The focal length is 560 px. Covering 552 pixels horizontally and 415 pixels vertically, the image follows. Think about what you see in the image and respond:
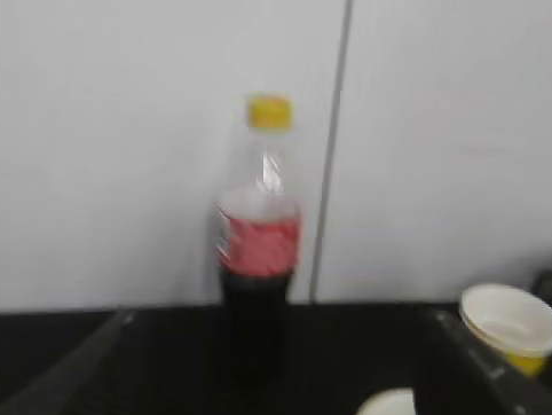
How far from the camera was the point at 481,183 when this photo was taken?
1.753 ft

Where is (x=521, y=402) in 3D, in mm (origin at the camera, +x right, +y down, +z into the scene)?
(35, 28, 82)

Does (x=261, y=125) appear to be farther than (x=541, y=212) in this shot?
No

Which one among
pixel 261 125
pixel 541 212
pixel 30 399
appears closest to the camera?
pixel 30 399

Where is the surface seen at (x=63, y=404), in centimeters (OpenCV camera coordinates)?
(-3.0, 2.8, 8.1)

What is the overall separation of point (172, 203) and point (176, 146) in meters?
0.053

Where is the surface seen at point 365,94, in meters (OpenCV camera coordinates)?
(0.076, -0.095, 0.476)

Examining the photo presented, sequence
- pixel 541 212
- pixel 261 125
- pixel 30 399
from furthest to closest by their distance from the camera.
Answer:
pixel 541 212, pixel 261 125, pixel 30 399

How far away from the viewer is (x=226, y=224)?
408 mm

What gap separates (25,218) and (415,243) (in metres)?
0.357

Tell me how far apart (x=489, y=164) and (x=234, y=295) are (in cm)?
27.1

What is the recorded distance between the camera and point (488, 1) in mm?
455

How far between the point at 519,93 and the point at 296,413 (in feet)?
1.078

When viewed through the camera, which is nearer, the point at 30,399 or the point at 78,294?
the point at 30,399

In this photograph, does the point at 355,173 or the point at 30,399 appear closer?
the point at 30,399

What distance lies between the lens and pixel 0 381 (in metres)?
0.428

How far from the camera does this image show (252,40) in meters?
0.439

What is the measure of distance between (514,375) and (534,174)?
1.626ft

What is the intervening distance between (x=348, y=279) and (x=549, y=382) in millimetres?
190

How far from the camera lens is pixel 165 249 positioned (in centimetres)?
50.8

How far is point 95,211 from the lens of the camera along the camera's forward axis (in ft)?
1.574

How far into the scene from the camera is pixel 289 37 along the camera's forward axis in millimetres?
442

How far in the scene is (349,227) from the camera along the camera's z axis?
1.758ft
